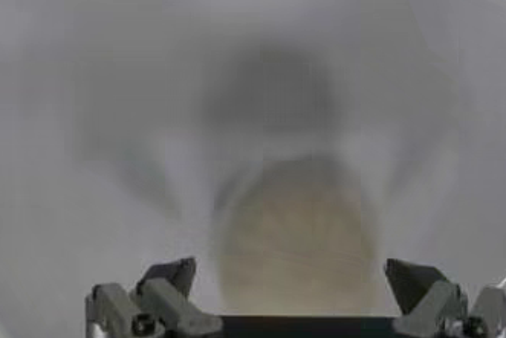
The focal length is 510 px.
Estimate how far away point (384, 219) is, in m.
0.28
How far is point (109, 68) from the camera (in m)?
0.26
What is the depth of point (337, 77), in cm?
27.8
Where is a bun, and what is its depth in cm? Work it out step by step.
Pixel: (298, 239)
Edges: (213, 236), (375, 236)
Apparent size = 375 - 213 = 162 px
Real size ≈ 8.9 cm
Depth = focal length · real size / apparent size = 510 · 8.9 / 162 = 28.0 cm
